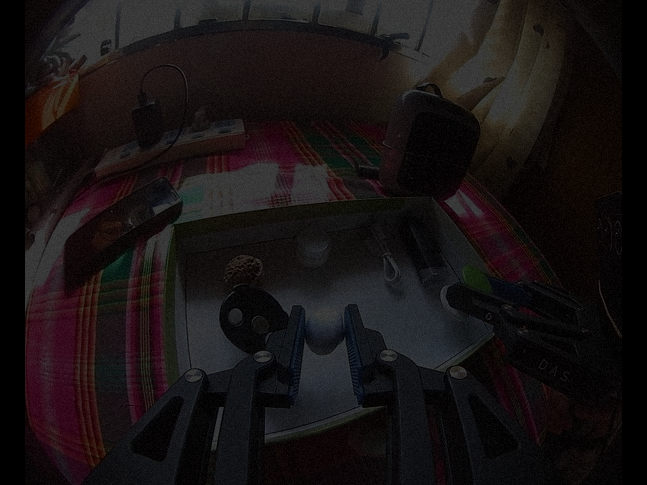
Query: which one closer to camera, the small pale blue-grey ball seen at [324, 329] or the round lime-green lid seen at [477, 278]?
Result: small pale blue-grey ball
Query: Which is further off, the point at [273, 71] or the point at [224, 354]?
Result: point at [273, 71]
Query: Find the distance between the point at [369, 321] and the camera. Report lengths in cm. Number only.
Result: 15.7
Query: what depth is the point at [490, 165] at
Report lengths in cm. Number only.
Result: 64.7
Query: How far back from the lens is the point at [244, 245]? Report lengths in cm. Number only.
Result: 17.9
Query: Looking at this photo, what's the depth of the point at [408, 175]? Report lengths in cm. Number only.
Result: 23.5
